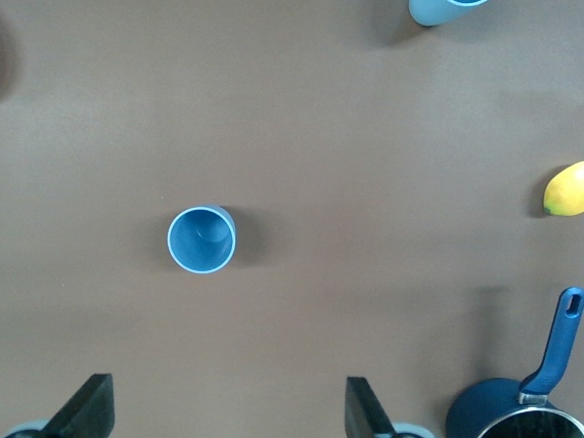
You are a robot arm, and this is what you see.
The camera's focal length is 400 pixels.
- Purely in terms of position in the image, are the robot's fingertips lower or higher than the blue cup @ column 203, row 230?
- lower
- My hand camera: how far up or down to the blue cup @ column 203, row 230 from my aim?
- 3.0 cm up
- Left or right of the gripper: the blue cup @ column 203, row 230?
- left
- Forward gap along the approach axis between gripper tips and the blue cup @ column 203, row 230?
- about 39.6 cm
